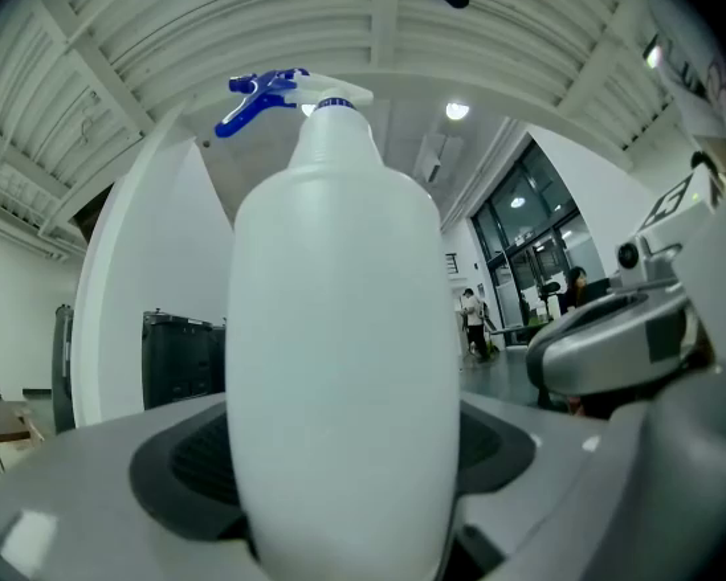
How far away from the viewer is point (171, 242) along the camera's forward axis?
1.437m

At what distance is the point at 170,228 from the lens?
1.431 m

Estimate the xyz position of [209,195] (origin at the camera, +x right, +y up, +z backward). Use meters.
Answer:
(-2.275, 1.481, -2.379)

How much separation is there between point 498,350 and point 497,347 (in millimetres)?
96

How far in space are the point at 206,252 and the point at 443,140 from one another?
18.264 feet

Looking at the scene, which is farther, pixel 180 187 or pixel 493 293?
pixel 493 293

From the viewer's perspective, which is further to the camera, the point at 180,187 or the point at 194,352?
the point at 180,187

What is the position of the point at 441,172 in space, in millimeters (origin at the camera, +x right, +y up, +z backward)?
(2271, 3352, -5117)

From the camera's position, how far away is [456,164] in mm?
5392

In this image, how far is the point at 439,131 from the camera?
4.349 m

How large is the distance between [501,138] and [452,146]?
47.72 inches

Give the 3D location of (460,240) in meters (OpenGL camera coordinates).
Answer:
(3.467, 1.799, -6.732)

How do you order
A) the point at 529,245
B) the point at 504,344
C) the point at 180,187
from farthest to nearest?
the point at 504,344 > the point at 529,245 > the point at 180,187

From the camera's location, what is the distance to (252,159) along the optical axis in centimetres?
444.7

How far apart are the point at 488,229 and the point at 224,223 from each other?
23.041ft

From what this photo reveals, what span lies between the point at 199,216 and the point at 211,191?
753 millimetres

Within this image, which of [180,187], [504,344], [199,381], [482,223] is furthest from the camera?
[482,223]

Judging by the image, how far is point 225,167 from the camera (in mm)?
4370

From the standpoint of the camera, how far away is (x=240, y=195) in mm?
5437

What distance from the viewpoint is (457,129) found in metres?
4.218

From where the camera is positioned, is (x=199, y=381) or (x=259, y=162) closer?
(x=199, y=381)

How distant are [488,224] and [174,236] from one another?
24.409ft

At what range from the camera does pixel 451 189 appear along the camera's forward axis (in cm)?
626.1
